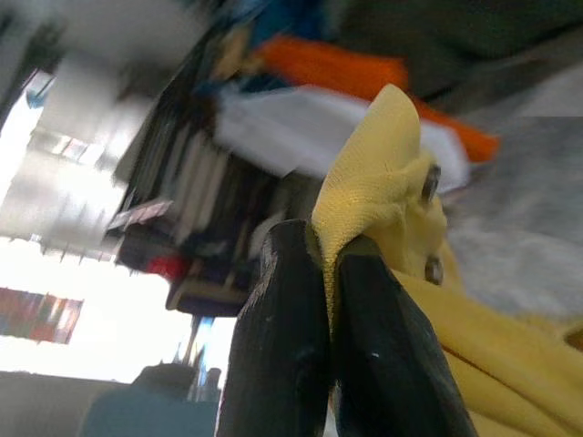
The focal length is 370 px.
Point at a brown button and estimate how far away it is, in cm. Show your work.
Location: (430, 187)
Opposite edges: (424, 202), (437, 166)
Span in pixels = √((437 − 424)² + (202 − 166)²) = 38 px
True span ≈ 1.3 cm
Distance from the camera = focal length × true span ÷ span in pixels = 370 × 1.3 ÷ 38 = 12.7 cm
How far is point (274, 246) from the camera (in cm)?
7.5
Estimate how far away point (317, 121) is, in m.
0.842
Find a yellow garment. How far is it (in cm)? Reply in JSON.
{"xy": [519, 377], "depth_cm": 9.1}
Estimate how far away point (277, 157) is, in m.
0.967
